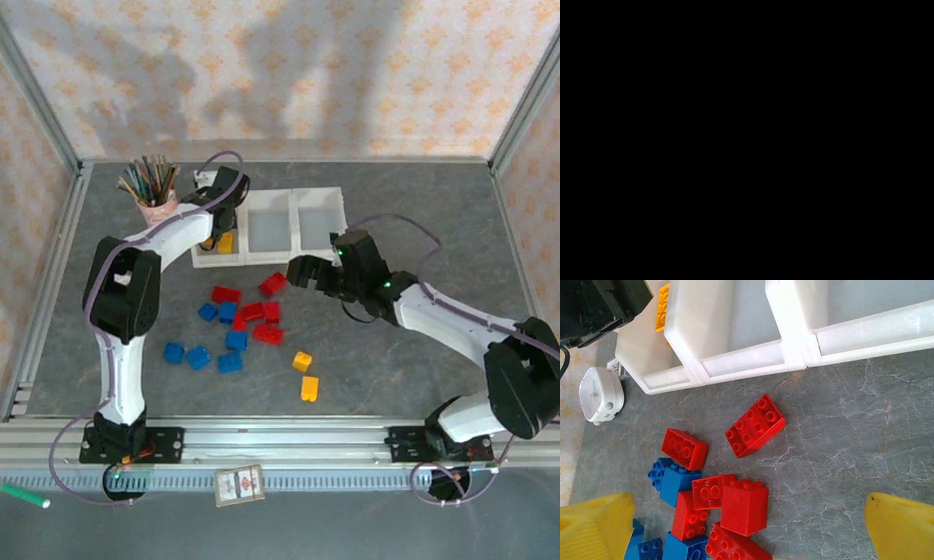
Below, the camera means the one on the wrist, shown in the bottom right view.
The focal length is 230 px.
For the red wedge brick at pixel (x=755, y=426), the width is 3.5 cm.
